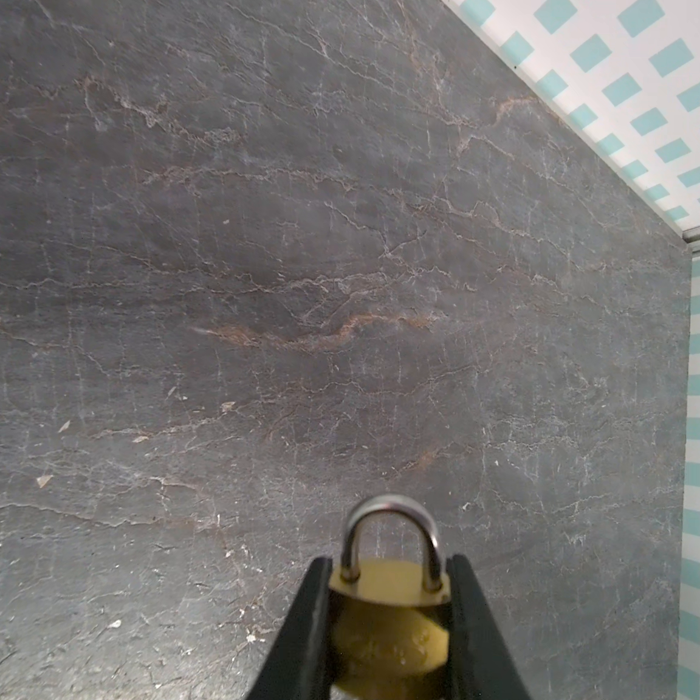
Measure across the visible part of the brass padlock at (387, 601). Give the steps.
Actual size ≈ 2.1 cm
Edges: (335, 601), (448, 601)
Size in pixels = 448 − 335 = 113 px
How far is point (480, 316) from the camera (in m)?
0.360
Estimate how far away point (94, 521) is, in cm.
20.4
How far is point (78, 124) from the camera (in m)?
0.215
